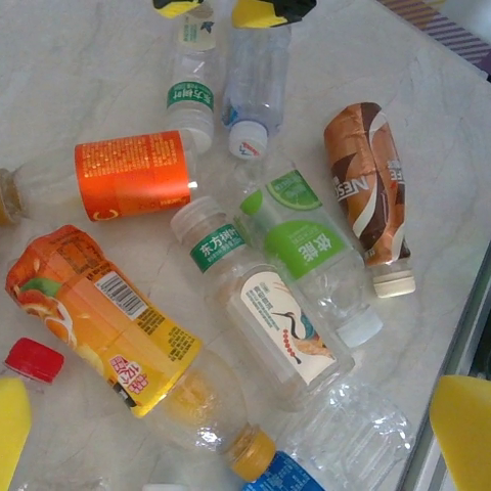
**Question:** Which half of the photo, right or left, would you crop off to get rid of the brown bottle located at (365, 188)?
**Answer:** Right.

**Question:** If this image were split down the middle into two tiles, which tile would hold the orange juice bottle located at (100, 327), left or right?
**Answer:** Left.

**Question:** Pulling a string tight with the brown bottle located at (365, 188) as the anchor and the bird label located at (278, 327) as the far end, which way does it stretch in the image, right or left?
**Answer:** Left.

**Question:** If I tell a helper to swap the bird label located at (278, 327) with the orange juice bottle located at (100, 327), in which direction would they carry the orange juice bottle located at (100, 327) across the image, left or right?
**Answer:** Right.

**Question:** Dragging a cursor across the photo from the left edge to the right edge, which would it pass first, the green-label bottle located at (309, 251) or the orange-label bottle located at (125, 177)?
**Answer:** The orange-label bottle.

**Question:** Would a rule saying the gripper must be to the right of the green-label bottle located at (309, 251), in the camera's view, be satisfied?
**Answer:** No.

